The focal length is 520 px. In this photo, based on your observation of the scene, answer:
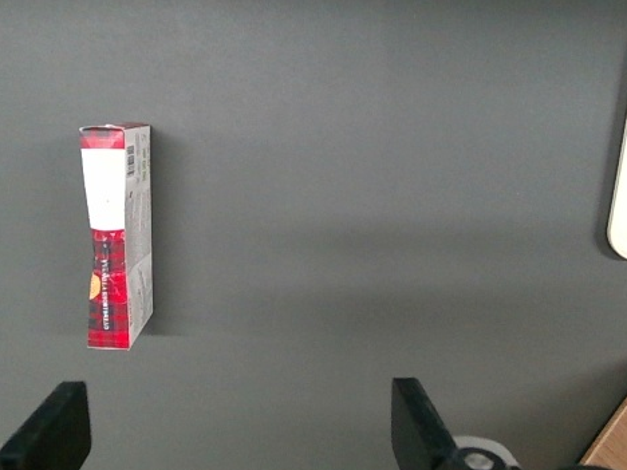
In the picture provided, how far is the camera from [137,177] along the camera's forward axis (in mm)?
472

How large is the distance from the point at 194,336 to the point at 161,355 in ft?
0.14

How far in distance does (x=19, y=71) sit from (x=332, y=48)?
31.6 cm

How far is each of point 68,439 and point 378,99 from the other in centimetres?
46.4

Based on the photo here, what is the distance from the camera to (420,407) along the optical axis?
0.408 ft

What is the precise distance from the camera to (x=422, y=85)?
1.735 ft

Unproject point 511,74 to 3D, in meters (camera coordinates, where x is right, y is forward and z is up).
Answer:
(0.198, 0.534, 0.163)

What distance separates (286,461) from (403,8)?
513 mm

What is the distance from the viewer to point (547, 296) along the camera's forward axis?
591 millimetres

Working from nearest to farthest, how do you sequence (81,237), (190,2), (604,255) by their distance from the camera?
(190,2), (81,237), (604,255)

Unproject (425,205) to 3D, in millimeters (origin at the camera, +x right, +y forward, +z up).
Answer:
(117, 557, 31)

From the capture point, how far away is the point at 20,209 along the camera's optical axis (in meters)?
0.53

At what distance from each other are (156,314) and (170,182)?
0.488 feet

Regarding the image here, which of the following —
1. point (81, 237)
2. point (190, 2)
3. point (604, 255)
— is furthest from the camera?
point (604, 255)

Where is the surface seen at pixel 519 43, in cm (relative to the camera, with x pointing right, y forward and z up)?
(20.4, 52.7, 19.2)

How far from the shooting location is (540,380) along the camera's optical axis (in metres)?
0.61

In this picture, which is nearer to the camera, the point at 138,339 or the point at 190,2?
the point at 190,2

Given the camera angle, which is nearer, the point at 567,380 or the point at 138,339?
the point at 138,339

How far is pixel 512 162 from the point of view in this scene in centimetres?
55.5

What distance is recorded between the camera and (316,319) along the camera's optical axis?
578 millimetres

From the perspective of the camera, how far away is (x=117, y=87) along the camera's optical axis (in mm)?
504

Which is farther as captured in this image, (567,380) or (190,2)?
(567,380)

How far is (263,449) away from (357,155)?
1.160ft
